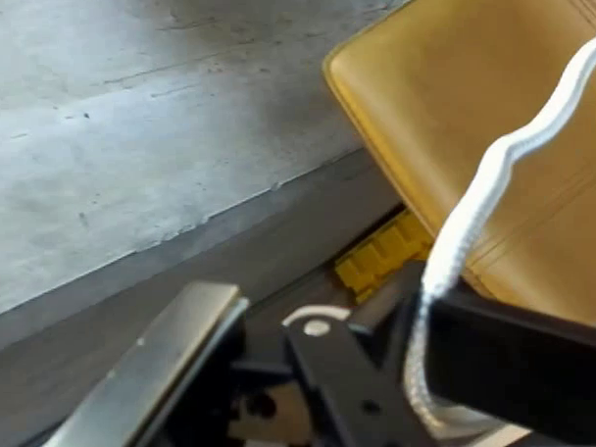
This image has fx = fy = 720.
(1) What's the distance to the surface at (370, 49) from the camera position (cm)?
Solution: 51.0
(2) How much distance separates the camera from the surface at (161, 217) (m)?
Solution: 0.609
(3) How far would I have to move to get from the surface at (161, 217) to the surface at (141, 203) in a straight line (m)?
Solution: 0.020
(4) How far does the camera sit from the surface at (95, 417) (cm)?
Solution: 10.2
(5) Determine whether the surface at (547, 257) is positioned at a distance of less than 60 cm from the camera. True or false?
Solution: True
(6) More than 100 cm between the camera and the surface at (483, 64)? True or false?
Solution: False
